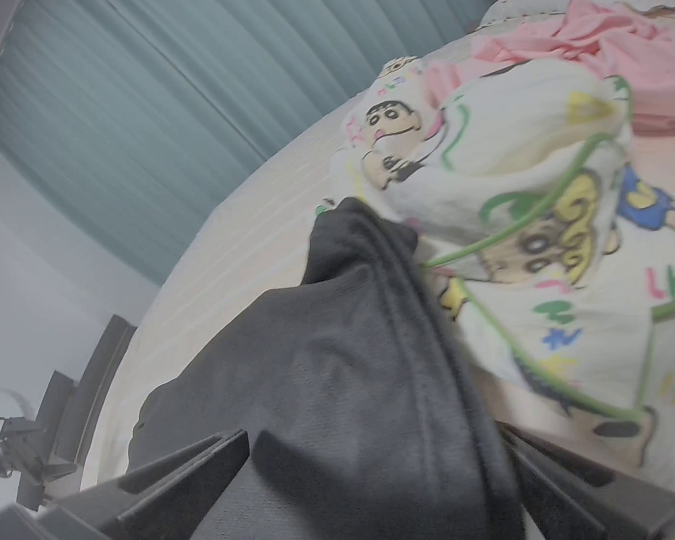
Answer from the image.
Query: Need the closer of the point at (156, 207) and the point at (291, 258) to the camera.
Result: Should be the point at (291, 258).
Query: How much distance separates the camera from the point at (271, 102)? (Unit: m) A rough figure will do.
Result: I'd estimate 1.27 m.
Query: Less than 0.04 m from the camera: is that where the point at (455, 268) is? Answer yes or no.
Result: No.
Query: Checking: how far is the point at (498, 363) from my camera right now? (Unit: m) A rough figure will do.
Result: I'd say 0.06 m.
